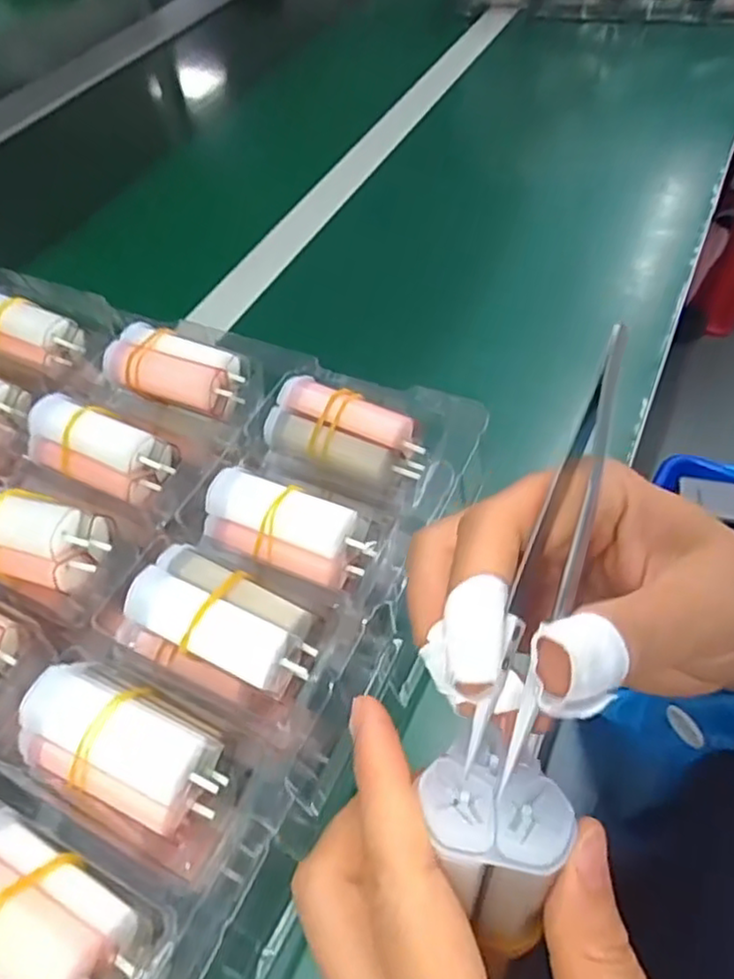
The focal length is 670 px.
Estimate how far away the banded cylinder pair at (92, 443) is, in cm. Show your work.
Endpoints: (30, 410), (173, 475)
Actual span ≈ 7.1 cm
Span in pixels = √((173 − 30)² + (475 − 410)²) = 157 px
Distance = focal length × actual span / span in pixels = 670 × 7.1 / 157 = 30.3 cm
